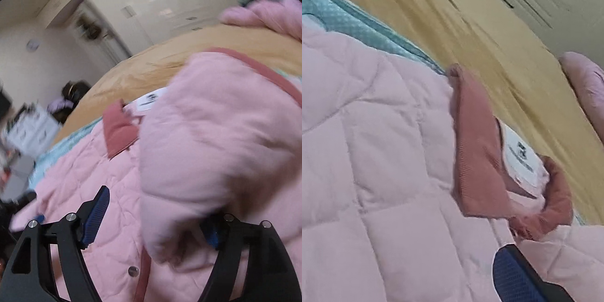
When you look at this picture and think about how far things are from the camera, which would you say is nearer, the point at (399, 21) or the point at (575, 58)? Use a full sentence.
Depth-wise, of the point at (399, 21) and the point at (575, 58), the nearer is the point at (399, 21).
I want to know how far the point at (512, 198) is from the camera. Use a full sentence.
The camera is separated from the point at (512, 198) by 14.1 in.
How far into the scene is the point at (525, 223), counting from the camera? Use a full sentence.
From the lens, the point at (525, 223) is about 13.3 in away.
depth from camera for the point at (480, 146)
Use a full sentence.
Looking through the camera, the point at (480, 146) is about 12.1 in away.
